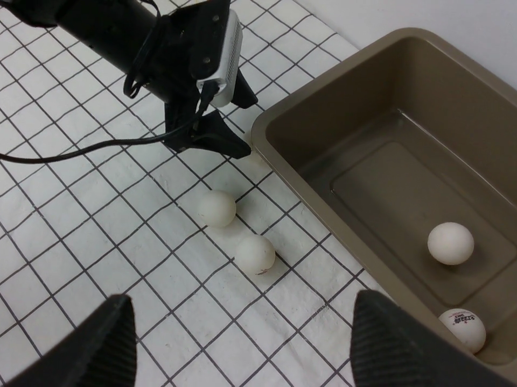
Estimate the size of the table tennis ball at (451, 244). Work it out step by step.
Physical size ≈ 4.0 cm
Edges: (451, 222), (451, 264)
Apparent size = 264 − 222 = 42 px
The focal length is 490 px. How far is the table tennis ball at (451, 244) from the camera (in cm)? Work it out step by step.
Distance from the camera = focal length × physical size ÷ apparent size = 490 × 4.0 ÷ 42 = 46.7 cm
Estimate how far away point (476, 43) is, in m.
0.48
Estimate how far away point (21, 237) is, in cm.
53.3
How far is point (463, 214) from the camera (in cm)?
50.4
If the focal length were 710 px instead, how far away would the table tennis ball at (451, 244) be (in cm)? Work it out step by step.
Distance from the camera = focal length × physical size ÷ apparent size = 710 × 4.0 ÷ 42 = 67.6 cm
